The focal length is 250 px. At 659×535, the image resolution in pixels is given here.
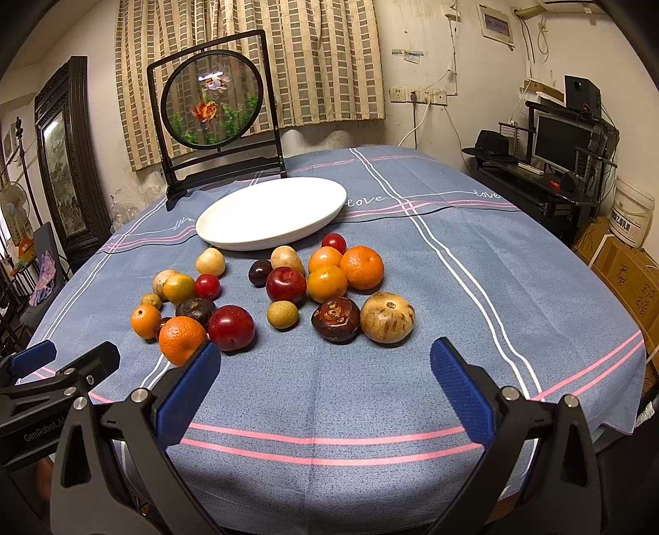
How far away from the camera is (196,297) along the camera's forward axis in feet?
0.871

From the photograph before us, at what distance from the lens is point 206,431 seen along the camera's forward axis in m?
0.133

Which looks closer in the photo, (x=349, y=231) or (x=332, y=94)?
(x=349, y=231)

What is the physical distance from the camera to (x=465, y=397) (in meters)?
0.072

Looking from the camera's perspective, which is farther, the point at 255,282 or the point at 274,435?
the point at 255,282

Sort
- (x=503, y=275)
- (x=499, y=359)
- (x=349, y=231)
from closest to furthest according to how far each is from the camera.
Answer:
(x=499, y=359), (x=503, y=275), (x=349, y=231)

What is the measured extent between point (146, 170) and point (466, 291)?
1681mm

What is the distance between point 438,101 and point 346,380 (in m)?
1.486

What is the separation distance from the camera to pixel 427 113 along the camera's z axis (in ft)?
3.669

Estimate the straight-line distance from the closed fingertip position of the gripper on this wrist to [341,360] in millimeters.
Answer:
70

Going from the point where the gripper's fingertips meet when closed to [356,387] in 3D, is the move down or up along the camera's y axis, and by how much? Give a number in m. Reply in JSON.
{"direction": "down", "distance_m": 0.047}

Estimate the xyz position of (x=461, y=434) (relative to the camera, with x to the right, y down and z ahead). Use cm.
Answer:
(8.5, 10.3, 11.6)

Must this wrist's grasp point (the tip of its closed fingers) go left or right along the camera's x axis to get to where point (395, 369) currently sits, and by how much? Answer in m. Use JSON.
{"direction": "right", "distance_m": 0.050}

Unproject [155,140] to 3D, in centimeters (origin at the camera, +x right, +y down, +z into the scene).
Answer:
(-92.4, -69.5, 101.4)

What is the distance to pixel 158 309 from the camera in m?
0.257

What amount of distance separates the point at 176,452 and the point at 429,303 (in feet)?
0.808

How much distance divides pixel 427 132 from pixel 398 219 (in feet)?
3.777

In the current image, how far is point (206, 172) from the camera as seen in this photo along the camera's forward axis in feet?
2.095

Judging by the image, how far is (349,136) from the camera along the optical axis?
3.936ft

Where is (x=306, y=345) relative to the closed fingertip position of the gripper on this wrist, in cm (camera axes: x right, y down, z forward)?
(-1.8, 2.8, 7.8)

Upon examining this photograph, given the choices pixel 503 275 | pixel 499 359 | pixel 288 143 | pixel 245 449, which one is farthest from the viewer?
pixel 288 143

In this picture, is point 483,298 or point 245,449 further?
point 483,298

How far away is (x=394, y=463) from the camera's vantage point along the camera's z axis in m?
0.111

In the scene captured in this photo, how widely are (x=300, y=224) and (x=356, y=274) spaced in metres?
0.178

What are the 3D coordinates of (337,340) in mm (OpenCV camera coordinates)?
(9, 59, 202)

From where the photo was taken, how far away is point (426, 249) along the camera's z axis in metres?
0.302

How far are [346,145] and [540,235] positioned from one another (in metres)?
1.136
